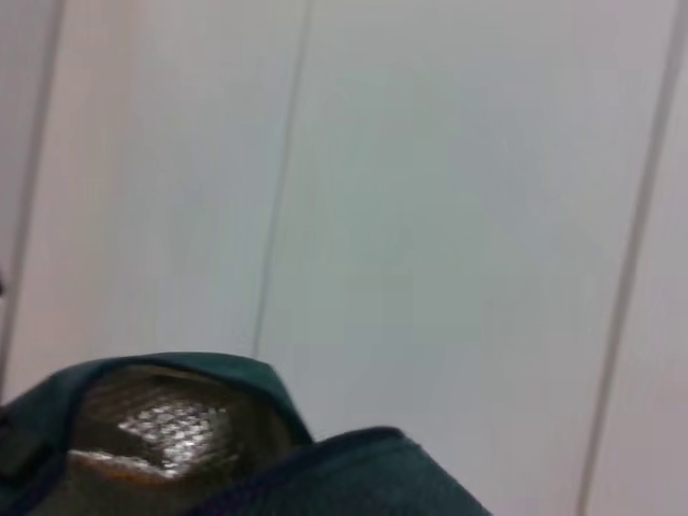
Measure the straight-line distance from the pale panelled wall at x=431, y=215 to pixel x=412, y=199. ~2.4 centimeters
Find the distance between pixel x=5, y=350 and pixel x=178, y=313. ~58.3 centimeters
Estimate the distance between the camera and the pale panelled wall at x=431, y=215. ~51.1 centimeters
Which one's further back, pixel x=447, y=266 or pixel x=5, y=350? pixel x=5, y=350
Depth-wise, pixel x=118, y=261 or pixel x=412, y=199: which comes first? pixel x=412, y=199
